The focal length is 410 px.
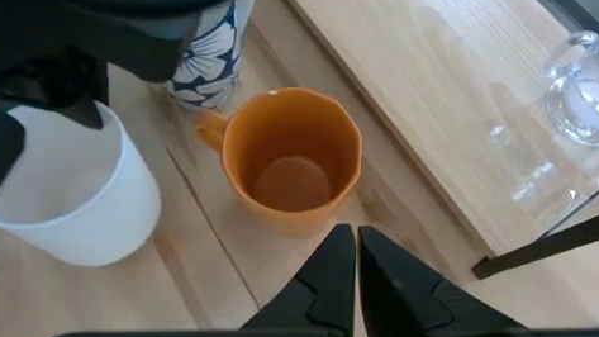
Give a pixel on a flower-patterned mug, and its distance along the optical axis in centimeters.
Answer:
[208, 47], 28.9 centimeters

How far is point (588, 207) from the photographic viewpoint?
0.996 feet

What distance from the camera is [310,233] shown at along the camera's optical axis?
0.319 metres

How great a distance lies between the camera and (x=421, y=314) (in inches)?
2.44

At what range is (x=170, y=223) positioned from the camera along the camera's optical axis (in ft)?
1.105

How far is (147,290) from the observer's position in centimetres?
31.7

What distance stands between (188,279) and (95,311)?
6.9 centimetres

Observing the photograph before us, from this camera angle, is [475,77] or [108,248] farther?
[475,77]

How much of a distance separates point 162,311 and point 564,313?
12.22 inches

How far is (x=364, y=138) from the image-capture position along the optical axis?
36.5cm

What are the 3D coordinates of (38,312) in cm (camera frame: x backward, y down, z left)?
(-31.2, 10.6, 19.1)

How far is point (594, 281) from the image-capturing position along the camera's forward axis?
1.042 feet

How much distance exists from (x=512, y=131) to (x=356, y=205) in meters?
0.139

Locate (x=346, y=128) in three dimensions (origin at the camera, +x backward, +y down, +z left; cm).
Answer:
(-27.0, -2.6, -3.1)

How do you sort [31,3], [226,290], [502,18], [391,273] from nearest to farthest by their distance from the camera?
[391,273]
[31,3]
[226,290]
[502,18]

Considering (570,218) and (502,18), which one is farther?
(502,18)

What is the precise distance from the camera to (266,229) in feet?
1.097

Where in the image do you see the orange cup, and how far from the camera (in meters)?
(293, 166), 0.348 meters

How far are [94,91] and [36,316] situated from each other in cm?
18.1
